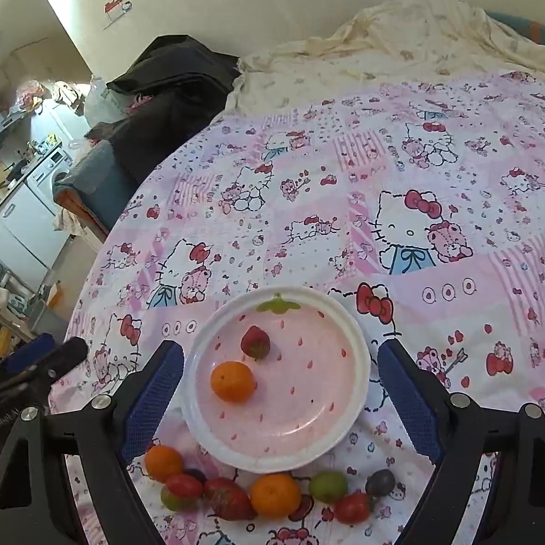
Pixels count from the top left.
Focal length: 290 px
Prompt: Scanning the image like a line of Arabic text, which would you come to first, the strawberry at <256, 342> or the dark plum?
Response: the dark plum

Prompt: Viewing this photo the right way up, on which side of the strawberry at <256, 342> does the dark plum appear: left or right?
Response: right

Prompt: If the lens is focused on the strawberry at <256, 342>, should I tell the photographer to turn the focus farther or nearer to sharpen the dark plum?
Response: nearer

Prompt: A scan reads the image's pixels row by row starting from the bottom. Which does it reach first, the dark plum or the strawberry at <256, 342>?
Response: the dark plum

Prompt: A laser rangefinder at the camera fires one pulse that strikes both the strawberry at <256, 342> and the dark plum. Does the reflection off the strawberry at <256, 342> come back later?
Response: yes

